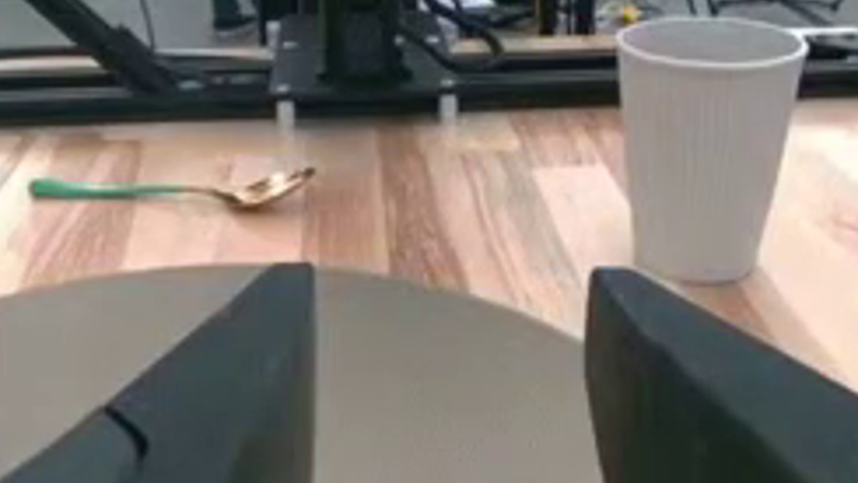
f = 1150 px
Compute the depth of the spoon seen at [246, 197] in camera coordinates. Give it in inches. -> Somewhere near 24.9 in.
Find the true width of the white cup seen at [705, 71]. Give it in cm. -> Maybe 6.5 cm.
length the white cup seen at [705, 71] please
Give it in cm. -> I'd guess 12.2 cm.
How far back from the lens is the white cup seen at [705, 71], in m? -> The depth is 0.475 m.
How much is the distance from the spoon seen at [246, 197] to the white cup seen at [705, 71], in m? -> That's roughly 0.266 m.
